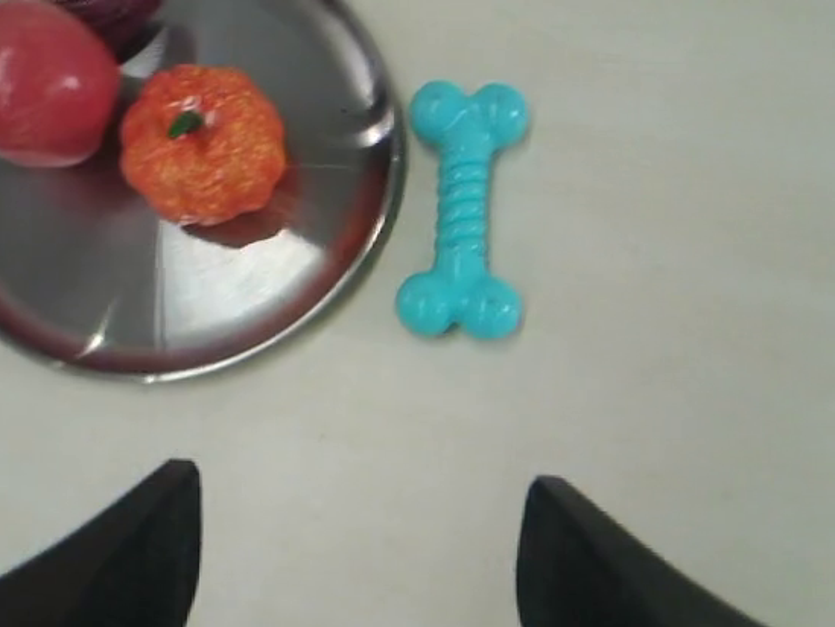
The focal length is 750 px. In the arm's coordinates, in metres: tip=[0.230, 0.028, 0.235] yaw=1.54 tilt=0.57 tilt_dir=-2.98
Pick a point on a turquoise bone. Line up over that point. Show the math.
Turquoise bone: pixel (463, 206)
Spot straight below the gripper: (400, 507)
Offset right in the picture ≈ 0.031 m
Offset up in the picture ≈ 0.147 m
Picture right, in the arm's axes = (cos(yaw), sin(yaw)) = (cos(1.54), sin(1.54)) = (0.031, 1.000)
Picture up, in the arm's axes = (-sin(yaw), cos(yaw)) = (-1.000, 0.031)
Move = offset right × picture right + offset up × picture up = 0.031 × (0.031, 1.000) + 0.147 × (-1.000, 0.031) = (-0.146, 0.036) m
Target = tip + move = (0.230, 0.028) + (-0.146, 0.036) = (0.084, 0.064) m
Distance to move = √((-0.146)² + 0.036²) = 0.150 m
Lined up before the move (within 0.02 m)? 0.150 ≥ 0.02, so no
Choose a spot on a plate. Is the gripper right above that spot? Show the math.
Plate: pixel (58, 306)
Spot straight below the gripper: (400, 507)
Offset right in the picture ≈ -0.181 m
Offset up in the picture ≈ 0.101 m
Picture right, in the arm's axes = (cos(yaw), sin(yaw)) = (cos(1.54), sin(1.54)) = (0.031, 1.000)
Picture up, in the arm's axes = (-sin(yaw), cos(yaw)) = (-1.000, 0.031)
Move = offset right × picture right + offset up × picture up = -0.181 × (0.031, 1.000) + 0.101 × (-1.000, 0.031) = (-0.107, -0.178) m
Target = tip + move = (0.230, 0.028) + (-0.107, -0.178) = (0.123, -0.150) m
Distance to move = √((-0.107)² + (-0.178)²) = 0.208 m
Lined up (within 0.02 m)? 0.208 ≥ 0.02, so no
